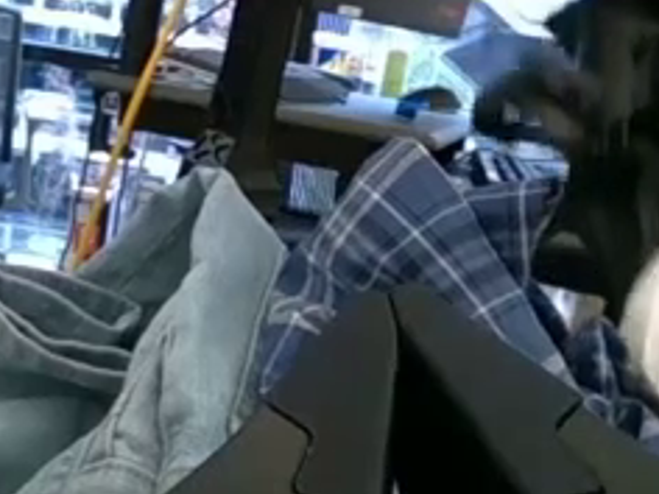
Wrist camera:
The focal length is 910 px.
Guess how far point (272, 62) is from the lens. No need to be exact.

68 centimetres

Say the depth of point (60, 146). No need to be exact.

310 centimetres

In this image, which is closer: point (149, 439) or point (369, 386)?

Point (369, 386)

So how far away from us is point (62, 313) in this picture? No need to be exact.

40 centimetres

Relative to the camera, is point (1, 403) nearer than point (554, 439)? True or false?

False

